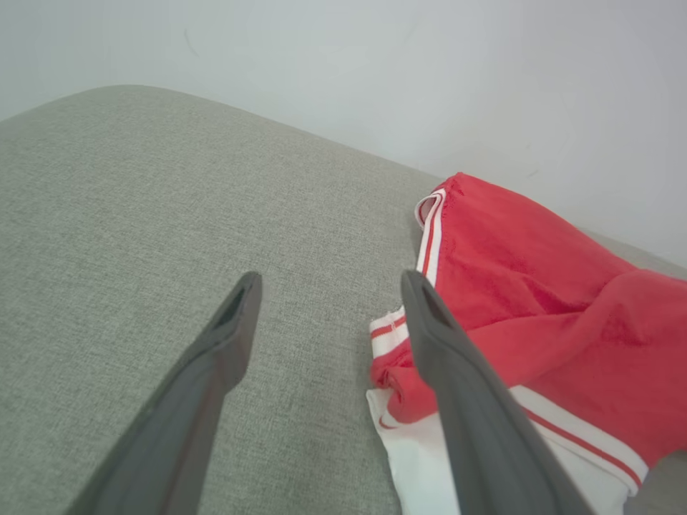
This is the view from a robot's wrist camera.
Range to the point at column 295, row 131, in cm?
40.7 cm
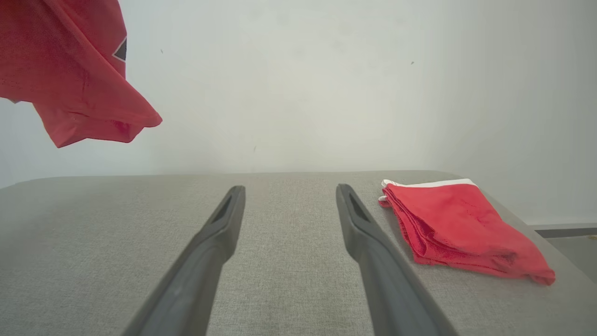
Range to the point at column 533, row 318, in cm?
20.4 cm
